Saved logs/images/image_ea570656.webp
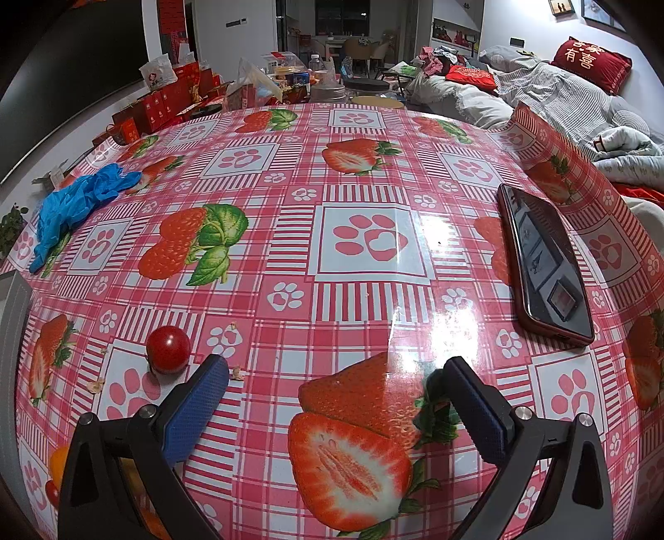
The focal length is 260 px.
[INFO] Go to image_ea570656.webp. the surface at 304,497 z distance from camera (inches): 3.1
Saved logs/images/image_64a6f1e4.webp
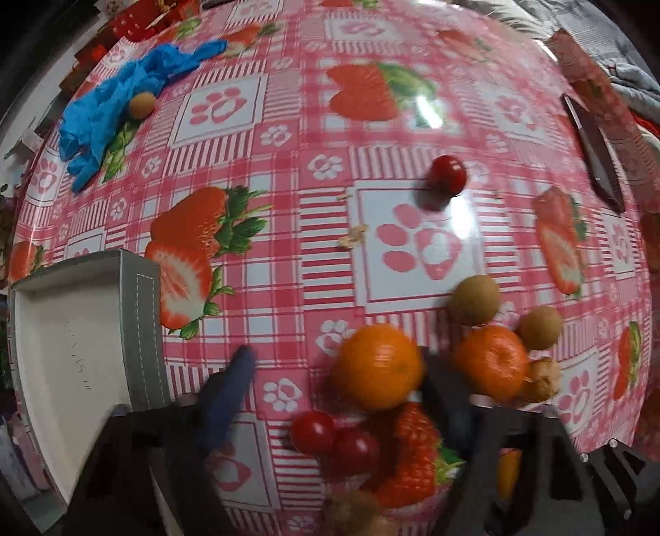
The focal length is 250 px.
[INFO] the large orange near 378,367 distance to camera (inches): 3.4
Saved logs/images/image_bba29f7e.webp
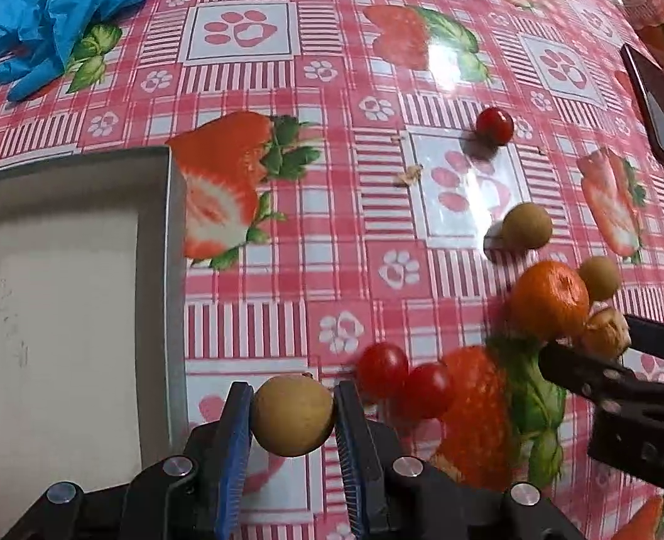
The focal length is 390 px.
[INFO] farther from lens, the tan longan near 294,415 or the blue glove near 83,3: blue glove
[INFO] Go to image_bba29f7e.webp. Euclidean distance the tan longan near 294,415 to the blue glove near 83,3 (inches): 11.3
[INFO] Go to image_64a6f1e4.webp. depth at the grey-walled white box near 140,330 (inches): 3.9
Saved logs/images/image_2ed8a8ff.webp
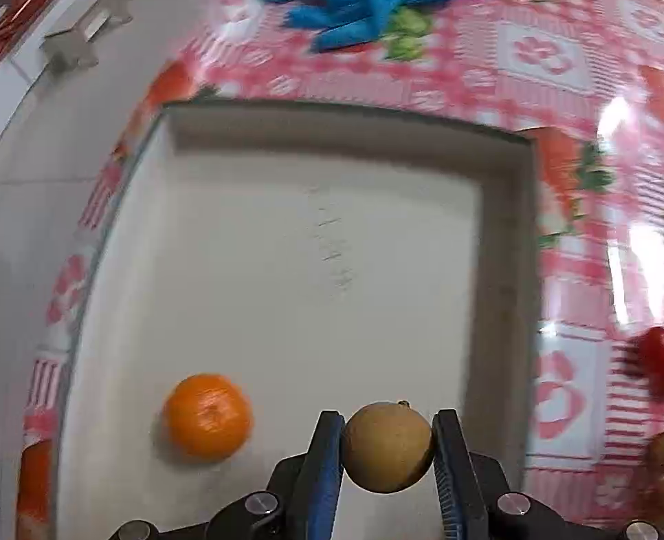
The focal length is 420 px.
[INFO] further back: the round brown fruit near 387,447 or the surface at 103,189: surface at 103,189
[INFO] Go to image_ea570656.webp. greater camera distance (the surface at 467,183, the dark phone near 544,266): surface at 467,183
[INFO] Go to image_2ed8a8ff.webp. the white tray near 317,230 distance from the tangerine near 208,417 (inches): 4.2
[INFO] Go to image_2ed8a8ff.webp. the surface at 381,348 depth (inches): 7.7
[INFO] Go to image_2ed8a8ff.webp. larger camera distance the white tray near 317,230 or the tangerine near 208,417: white tray
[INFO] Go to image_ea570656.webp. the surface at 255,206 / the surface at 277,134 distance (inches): 6.0
